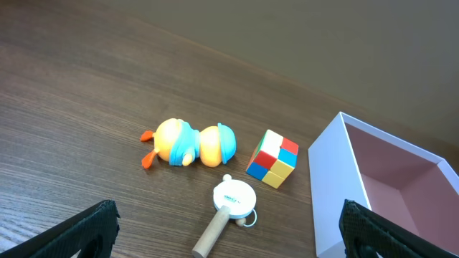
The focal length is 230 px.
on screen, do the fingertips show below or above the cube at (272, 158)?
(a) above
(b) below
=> b
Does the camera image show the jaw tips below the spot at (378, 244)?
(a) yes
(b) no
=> b
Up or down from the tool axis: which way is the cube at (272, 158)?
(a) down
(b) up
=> a
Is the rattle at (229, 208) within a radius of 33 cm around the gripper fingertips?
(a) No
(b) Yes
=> b
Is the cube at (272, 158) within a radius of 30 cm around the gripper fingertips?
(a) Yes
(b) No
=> a
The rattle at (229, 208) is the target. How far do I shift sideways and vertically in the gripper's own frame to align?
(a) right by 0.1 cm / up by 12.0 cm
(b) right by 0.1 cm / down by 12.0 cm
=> b
